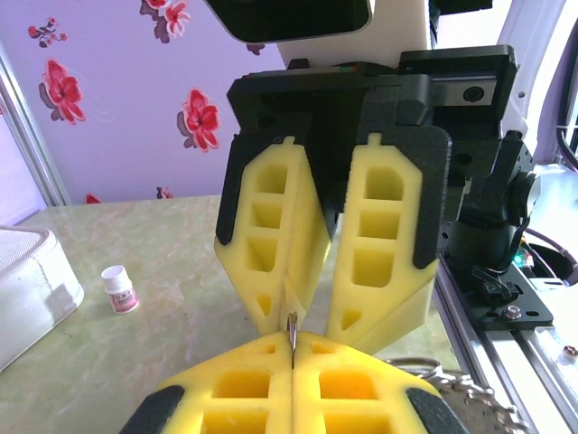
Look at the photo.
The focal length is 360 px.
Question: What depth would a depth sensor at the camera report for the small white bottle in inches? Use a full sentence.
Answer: The small white bottle appears at a camera distance of 15.8 inches.

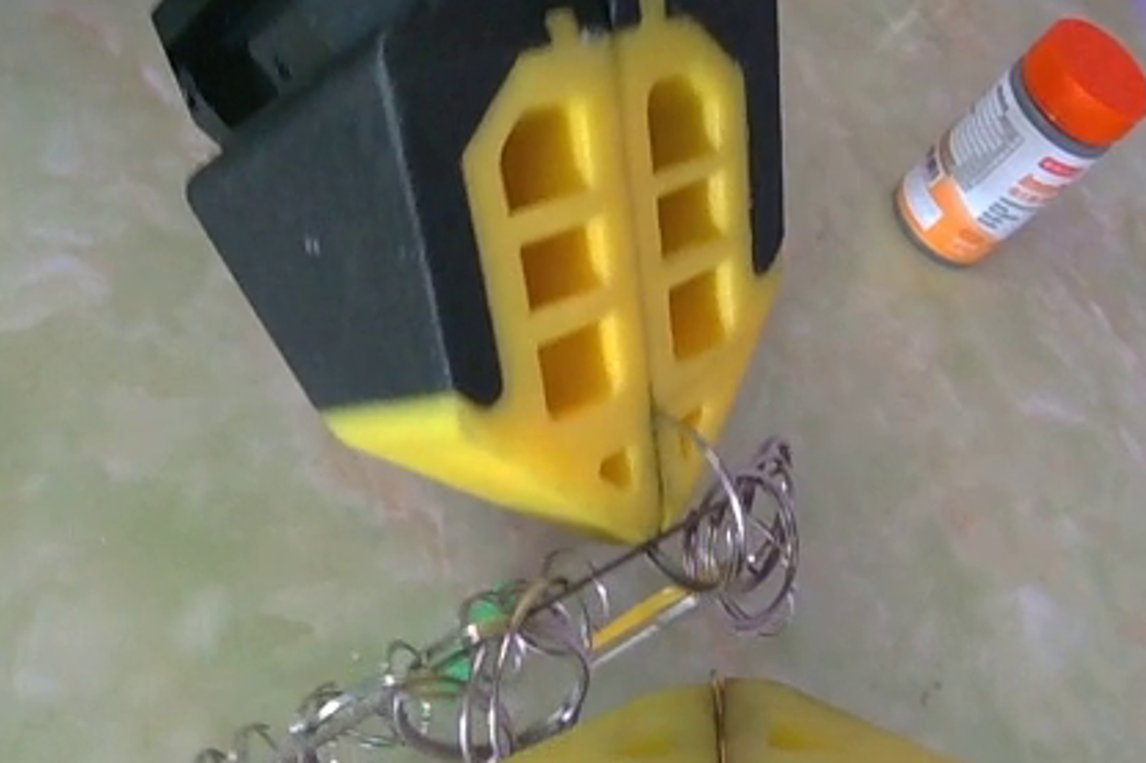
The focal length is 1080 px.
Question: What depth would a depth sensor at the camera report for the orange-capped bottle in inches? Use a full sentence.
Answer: The orange-capped bottle appears at a camera distance of 16.1 inches.

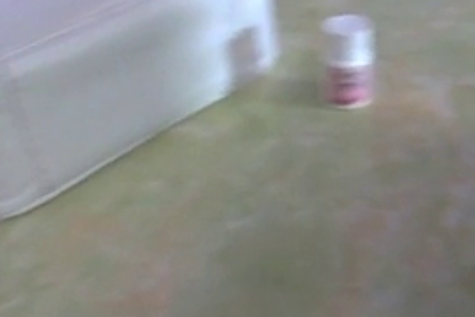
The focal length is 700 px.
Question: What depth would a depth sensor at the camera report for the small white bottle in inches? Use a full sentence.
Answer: The small white bottle appears at a camera distance of 15.8 inches.

